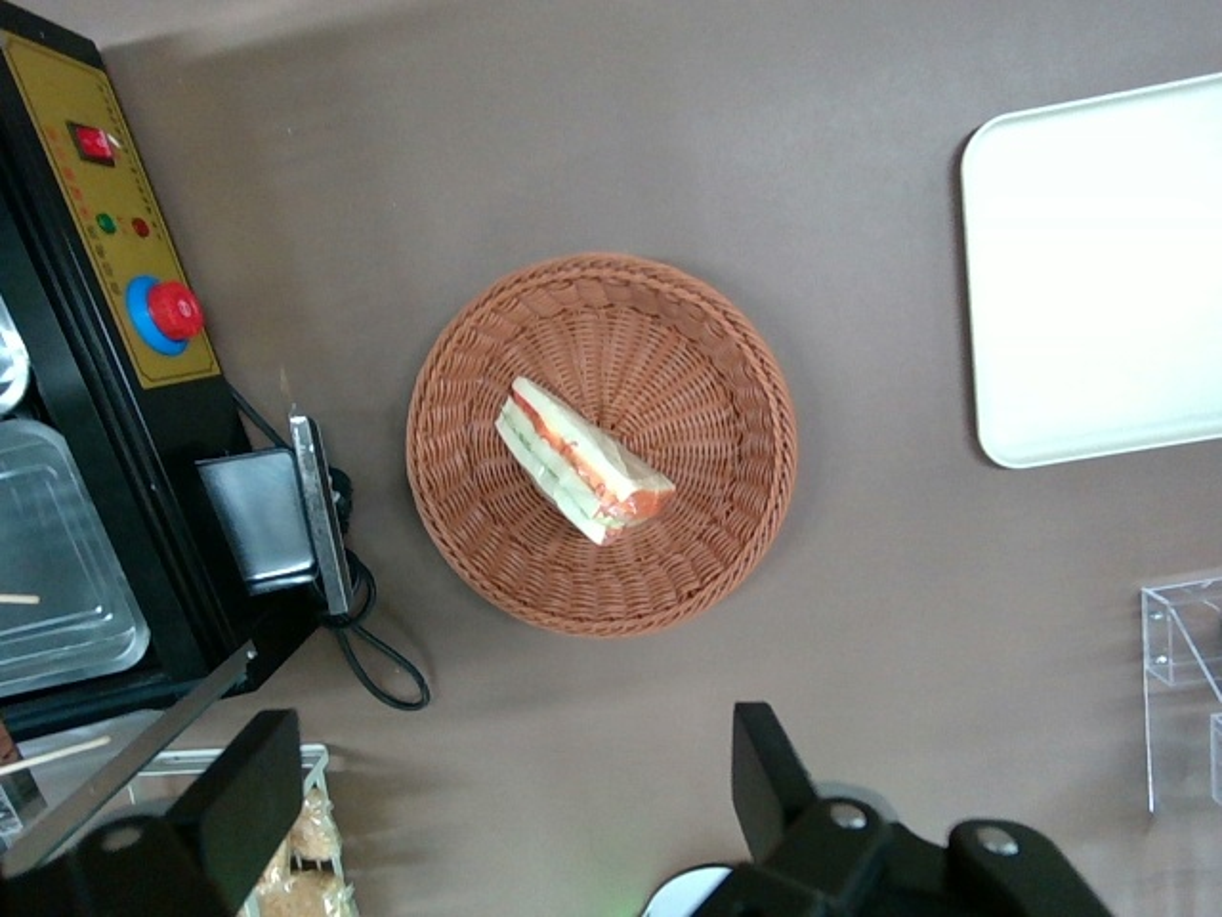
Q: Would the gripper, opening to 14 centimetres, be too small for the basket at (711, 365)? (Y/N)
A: Y
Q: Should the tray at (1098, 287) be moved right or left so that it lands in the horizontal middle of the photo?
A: Left
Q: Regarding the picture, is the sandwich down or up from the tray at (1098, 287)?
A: Down
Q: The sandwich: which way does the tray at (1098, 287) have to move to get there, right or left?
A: Left
